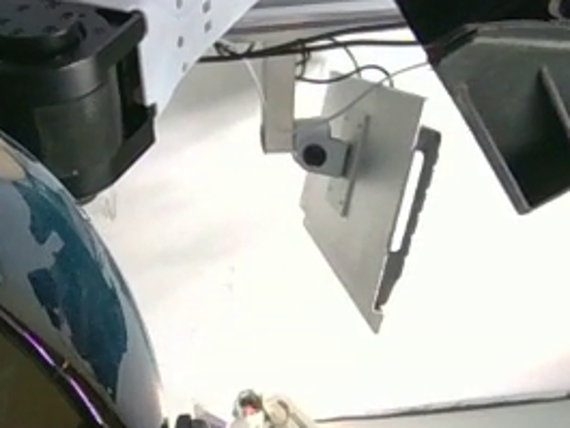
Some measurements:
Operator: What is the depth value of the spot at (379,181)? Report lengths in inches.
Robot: approx. 31.7 in
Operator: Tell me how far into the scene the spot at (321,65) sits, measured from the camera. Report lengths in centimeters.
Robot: approx. 92.0 cm
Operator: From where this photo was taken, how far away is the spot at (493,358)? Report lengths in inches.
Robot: approx. 93.3 in
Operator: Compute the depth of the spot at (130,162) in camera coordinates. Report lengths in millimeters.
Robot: approx. 440 mm
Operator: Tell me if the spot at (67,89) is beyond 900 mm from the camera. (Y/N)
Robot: N
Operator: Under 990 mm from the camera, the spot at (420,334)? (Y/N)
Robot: N
